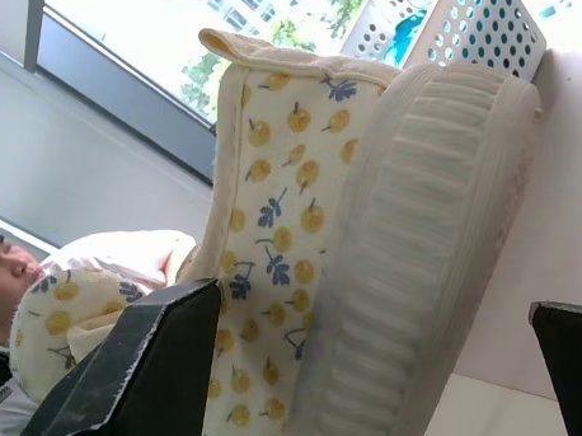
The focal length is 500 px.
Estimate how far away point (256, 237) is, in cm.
11.6
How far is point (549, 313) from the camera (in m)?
0.097
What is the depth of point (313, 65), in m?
0.117
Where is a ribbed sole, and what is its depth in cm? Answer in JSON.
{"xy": [431, 192], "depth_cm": 9.3}
